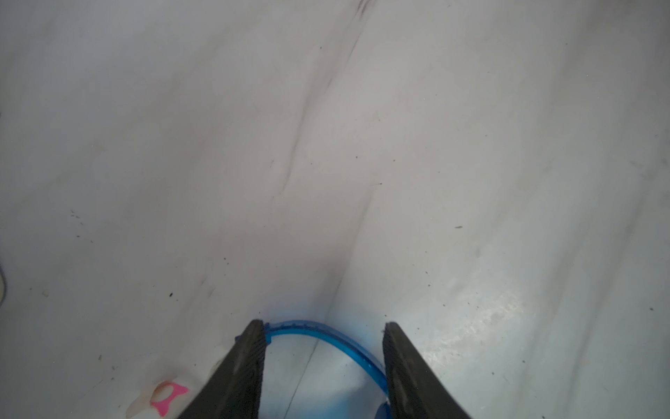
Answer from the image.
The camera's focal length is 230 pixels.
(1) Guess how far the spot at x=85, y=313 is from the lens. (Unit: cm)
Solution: 14.3 cm
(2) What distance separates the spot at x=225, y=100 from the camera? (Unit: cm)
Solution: 13.8 cm
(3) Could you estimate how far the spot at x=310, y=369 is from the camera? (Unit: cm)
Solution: 12.9 cm
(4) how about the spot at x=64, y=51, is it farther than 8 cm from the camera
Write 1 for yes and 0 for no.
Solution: 1
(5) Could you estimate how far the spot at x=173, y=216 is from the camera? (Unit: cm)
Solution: 13.9 cm
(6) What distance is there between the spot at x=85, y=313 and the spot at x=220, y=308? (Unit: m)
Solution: 0.086 m
